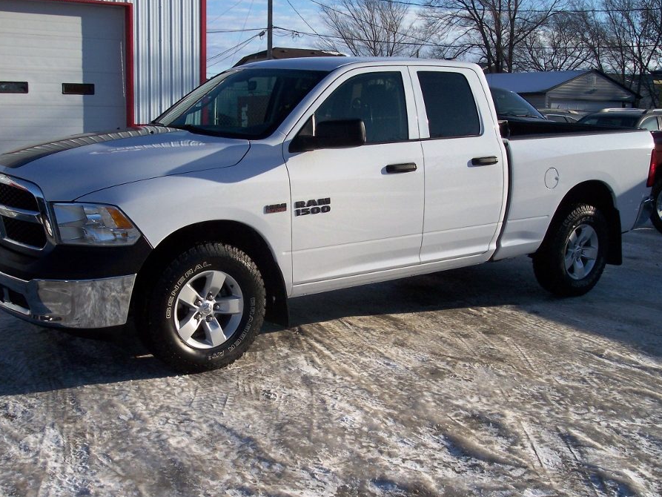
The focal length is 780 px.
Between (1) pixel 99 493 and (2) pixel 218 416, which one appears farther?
(2) pixel 218 416

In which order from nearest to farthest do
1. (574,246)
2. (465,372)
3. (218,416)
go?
(218,416) < (465,372) < (574,246)

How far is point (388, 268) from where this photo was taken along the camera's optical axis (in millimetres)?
5531

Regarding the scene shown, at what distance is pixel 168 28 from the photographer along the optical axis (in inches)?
563

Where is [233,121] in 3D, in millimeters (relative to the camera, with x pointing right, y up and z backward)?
(-668, 875, -5365)

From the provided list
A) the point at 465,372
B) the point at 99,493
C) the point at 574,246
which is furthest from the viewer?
the point at 574,246

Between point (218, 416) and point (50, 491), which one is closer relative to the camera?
point (50, 491)

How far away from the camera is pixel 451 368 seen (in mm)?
5043

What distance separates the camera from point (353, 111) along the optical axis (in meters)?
5.38

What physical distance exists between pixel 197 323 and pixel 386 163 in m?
1.69

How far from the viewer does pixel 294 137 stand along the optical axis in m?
4.98

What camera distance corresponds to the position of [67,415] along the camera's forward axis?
13.6 ft

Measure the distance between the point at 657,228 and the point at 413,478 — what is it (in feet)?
26.4

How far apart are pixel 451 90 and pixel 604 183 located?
6.01 ft

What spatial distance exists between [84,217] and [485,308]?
3.57 m

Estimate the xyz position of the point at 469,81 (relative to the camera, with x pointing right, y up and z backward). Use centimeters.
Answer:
(107, 129, -607)

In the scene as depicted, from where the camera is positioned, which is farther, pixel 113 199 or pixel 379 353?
pixel 379 353

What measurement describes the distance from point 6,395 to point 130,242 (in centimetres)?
112

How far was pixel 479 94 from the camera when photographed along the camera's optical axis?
6079 mm

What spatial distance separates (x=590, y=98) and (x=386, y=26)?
16.1 metres

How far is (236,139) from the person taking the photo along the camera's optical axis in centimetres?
504

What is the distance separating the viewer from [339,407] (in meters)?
4.35

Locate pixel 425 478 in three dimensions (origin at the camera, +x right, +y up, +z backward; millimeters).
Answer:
(435, -1064, -3626)
